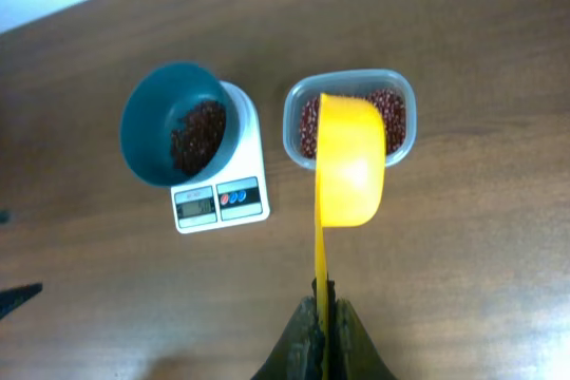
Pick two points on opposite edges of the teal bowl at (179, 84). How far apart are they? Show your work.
Actual size ≈ 16.4 cm
Edge pixels: (168, 64), (187, 183)
Apparent size = √((187 - 168)² + (183 - 64)²) = 121 px
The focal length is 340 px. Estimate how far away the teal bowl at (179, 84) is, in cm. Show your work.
Distance from the camera = focal length · actual size / apparent size = 340 · 16.4 / 121 = 46.1 cm
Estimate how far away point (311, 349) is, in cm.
6.7
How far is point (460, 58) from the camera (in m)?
0.46
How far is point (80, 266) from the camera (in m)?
0.58
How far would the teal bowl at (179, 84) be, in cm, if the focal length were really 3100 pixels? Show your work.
Distance from the camera = focal length · actual size / apparent size = 3100 · 16.4 / 121 = 420.2 cm
